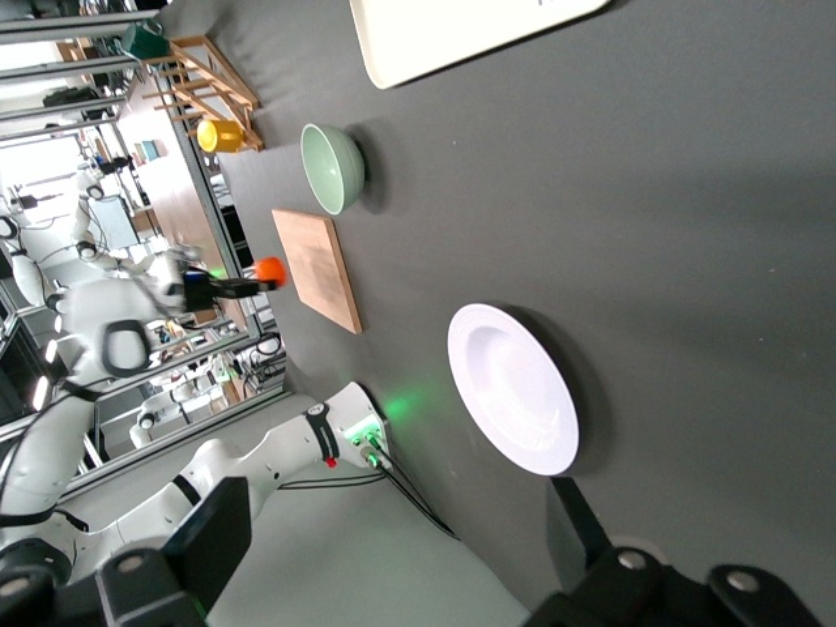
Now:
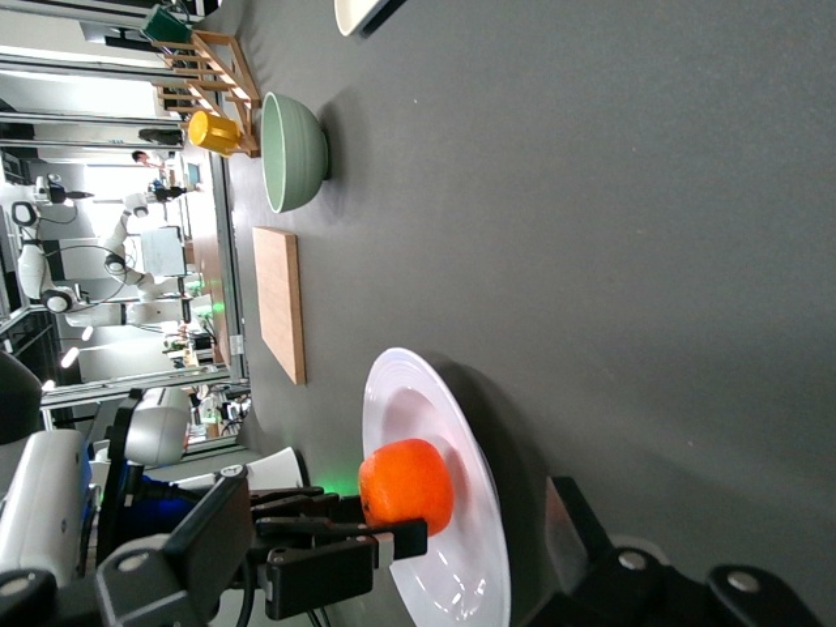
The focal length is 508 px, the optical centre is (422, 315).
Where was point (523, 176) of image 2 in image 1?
[546, 201]
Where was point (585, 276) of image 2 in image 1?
[592, 256]
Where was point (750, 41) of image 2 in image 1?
[658, 158]
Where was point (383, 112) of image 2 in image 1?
[422, 143]
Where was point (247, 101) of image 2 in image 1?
[248, 105]
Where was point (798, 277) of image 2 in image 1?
[689, 259]
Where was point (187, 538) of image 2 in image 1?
on the gripper
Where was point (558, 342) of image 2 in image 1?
[581, 290]
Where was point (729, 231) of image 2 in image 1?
[660, 238]
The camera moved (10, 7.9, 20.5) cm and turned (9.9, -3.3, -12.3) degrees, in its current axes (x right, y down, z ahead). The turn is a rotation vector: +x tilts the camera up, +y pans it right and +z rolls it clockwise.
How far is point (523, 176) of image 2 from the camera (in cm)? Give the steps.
In image 1: (546, 201)
Lens distortion: small
Without the rotation = (546, 201) rotated by (-9.9, 3.3, 12.3) degrees = (587, 321)
Disparity in y = 321 - 176 = 145 px
Pixels from centre = 321 - 315 = 6 px
Depth = (focal length * move down - pixels from centre * move ahead) / disparity = (508 * 7.9 - 6 * 20.5) / 145 = (4013.2 - 123) / 145 = 3890.2 / 145 = 26.8 cm
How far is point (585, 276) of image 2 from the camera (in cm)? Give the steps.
In image 1: (592, 256)
Lens distortion: small
Without the rotation = (592, 256) rotated by (-9.9, 3.3, 12.3) degrees = (625, 385)
Disparity in y = 385 - 276 = 109 px
Pixels from centre = 385 - 315 = 70 px
Depth = (focal length * move down - pixels from centre * move ahead) / disparity = (508 * 7.9 - 70 * 20.5) / 109 = (4013.2 - 1435) / 109 = 2578.2 / 109 = 23.7 cm
